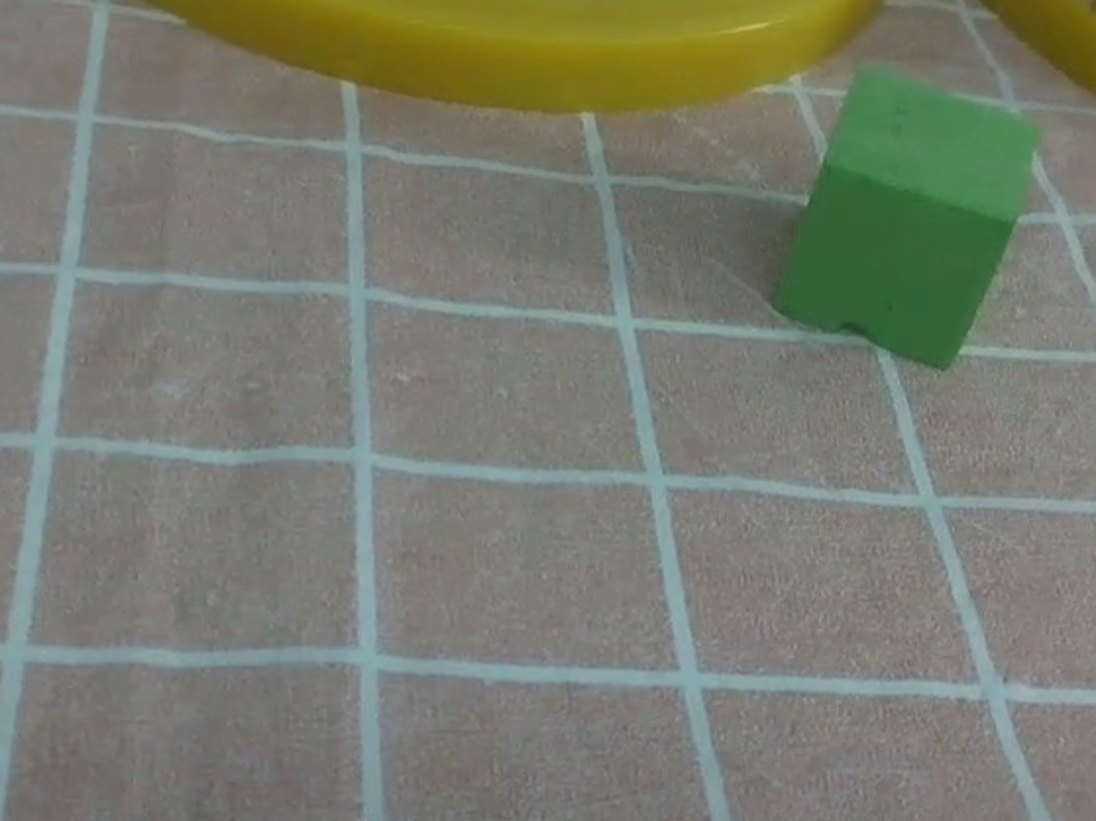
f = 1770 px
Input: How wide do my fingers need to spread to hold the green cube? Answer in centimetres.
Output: 3.4 cm
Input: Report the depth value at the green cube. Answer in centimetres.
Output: 30.0 cm
